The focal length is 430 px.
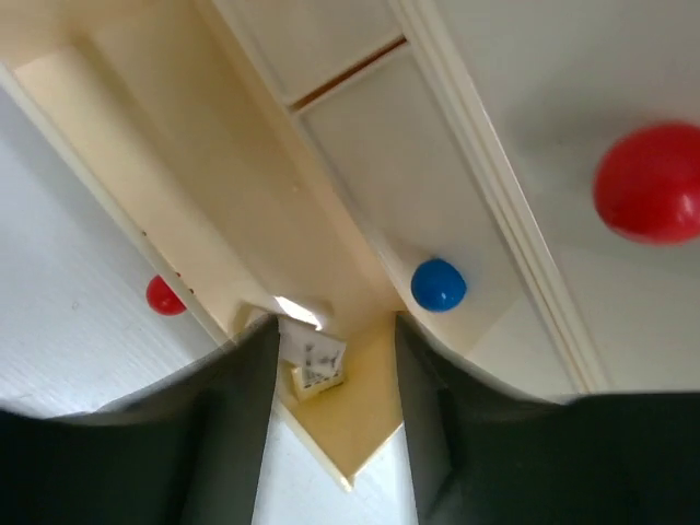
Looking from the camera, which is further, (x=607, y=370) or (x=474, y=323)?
(x=474, y=323)

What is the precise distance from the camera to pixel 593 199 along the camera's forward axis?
0.077 m

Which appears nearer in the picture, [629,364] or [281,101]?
[629,364]

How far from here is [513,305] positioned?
0.132 m

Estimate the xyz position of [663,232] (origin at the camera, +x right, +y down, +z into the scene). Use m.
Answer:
(0.049, -0.005, 0.068)

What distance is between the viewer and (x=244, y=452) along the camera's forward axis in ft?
0.330

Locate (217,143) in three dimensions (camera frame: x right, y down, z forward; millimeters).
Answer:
(-70, -63, 223)

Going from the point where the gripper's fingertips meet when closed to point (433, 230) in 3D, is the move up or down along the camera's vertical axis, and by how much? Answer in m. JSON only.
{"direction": "up", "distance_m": 0.031}

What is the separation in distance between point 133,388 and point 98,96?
141 millimetres

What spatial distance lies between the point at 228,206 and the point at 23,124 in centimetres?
9.3

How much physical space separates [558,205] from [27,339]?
0.724 ft

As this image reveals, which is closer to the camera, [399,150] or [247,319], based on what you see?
[399,150]

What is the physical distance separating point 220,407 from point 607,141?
8.6cm

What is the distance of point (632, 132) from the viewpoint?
0.070 metres

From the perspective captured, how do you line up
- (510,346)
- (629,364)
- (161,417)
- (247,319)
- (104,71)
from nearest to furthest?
1. (161,417)
2. (629,364)
3. (510,346)
4. (104,71)
5. (247,319)

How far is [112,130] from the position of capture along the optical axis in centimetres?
20.0

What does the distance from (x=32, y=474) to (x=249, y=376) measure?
0.067m

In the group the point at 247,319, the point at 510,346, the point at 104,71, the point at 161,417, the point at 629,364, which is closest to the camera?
the point at 161,417

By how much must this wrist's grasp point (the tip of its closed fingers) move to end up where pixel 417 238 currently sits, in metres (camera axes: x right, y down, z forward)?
(0.028, -0.028, 0.001)

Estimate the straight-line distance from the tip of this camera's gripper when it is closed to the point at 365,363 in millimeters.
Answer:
107

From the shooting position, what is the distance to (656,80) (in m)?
0.063

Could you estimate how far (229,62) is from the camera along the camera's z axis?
0.219m

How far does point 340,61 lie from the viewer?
4.56 inches

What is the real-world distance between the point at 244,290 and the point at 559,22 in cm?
20.1

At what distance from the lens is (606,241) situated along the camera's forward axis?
3.50 inches

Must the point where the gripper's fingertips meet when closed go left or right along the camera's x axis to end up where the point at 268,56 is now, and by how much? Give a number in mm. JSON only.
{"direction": "left", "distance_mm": 23}

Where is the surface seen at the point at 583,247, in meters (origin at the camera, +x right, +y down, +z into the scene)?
(0.051, -0.004, 0.095)
